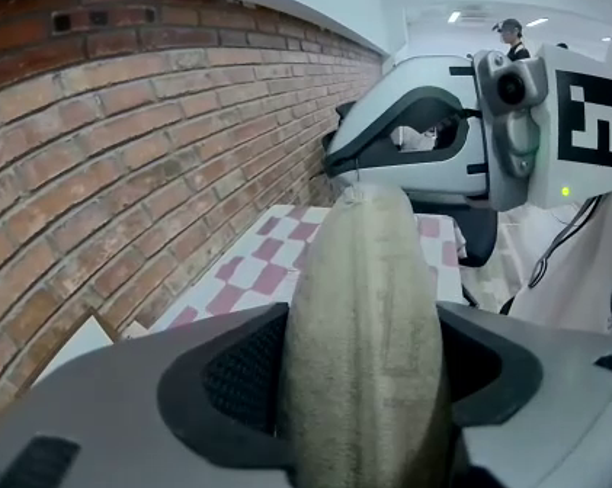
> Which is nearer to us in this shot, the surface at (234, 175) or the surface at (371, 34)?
the surface at (234, 175)
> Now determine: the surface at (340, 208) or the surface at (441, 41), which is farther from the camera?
the surface at (441, 41)
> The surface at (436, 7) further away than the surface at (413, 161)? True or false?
true
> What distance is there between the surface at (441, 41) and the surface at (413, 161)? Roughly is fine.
around 180 inches
